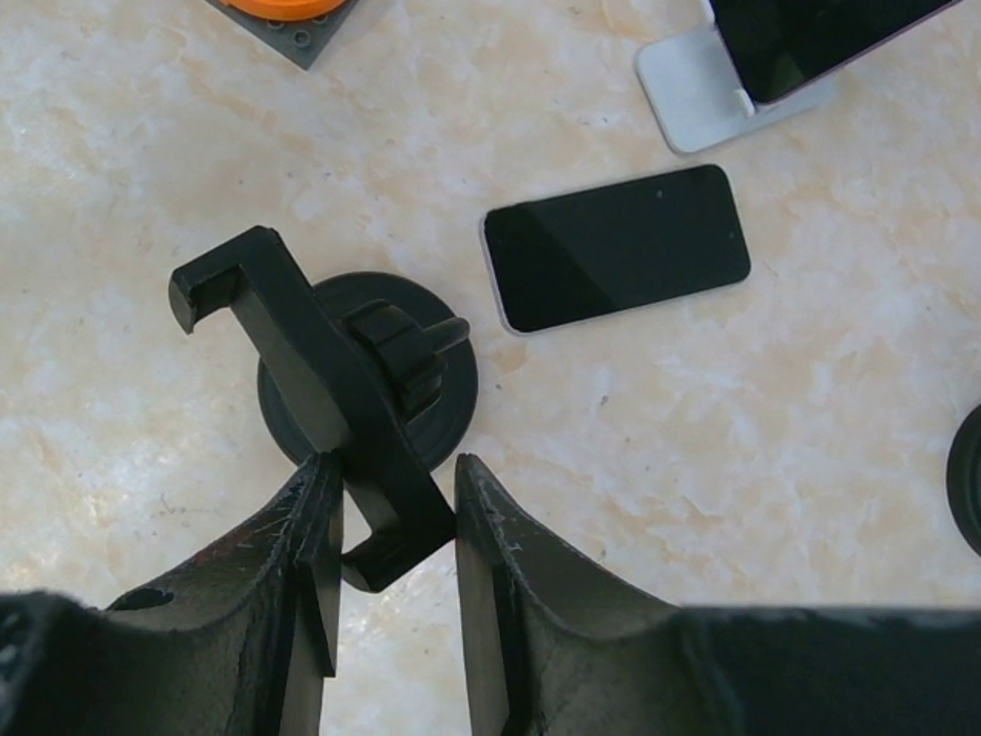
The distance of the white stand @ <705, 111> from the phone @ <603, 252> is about 11cm.
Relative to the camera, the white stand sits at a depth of 38cm.
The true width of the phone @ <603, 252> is 7cm.
